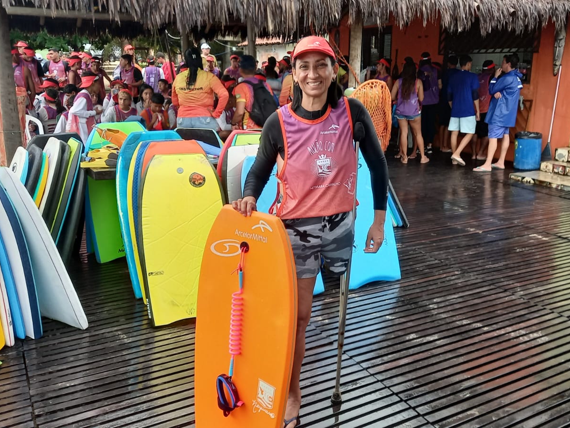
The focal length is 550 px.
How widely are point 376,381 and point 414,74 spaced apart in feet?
21.4

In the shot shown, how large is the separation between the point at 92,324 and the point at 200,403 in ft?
4.56

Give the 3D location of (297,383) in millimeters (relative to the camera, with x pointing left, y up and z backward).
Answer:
(-54, -741, -2402)

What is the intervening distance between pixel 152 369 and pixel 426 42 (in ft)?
30.3

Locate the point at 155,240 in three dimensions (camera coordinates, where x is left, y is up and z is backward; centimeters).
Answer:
(81, -17, -350)

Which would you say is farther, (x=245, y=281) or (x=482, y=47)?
(x=482, y=47)

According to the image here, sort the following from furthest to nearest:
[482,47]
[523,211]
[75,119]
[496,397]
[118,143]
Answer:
[482,47] → [75,119] → [523,211] → [118,143] → [496,397]

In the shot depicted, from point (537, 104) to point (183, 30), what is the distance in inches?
230

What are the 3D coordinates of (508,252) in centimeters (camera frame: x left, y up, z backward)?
(-197, -34, -473)

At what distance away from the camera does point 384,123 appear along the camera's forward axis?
466 cm

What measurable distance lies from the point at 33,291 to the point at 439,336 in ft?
7.99

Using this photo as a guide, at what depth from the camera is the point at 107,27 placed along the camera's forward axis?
461 inches

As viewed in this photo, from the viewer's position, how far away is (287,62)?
37.6ft

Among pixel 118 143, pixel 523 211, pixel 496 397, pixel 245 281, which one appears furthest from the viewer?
pixel 523 211

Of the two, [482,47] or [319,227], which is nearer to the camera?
[319,227]

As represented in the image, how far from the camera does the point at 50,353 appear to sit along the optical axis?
10.4 ft

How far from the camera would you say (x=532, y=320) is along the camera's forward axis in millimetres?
3477

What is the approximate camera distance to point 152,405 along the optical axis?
2.68 metres

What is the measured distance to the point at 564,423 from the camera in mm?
2478

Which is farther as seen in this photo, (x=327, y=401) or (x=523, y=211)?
(x=523, y=211)

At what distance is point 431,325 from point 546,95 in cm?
685

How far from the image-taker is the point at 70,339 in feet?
10.9

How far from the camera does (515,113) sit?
8.23 meters
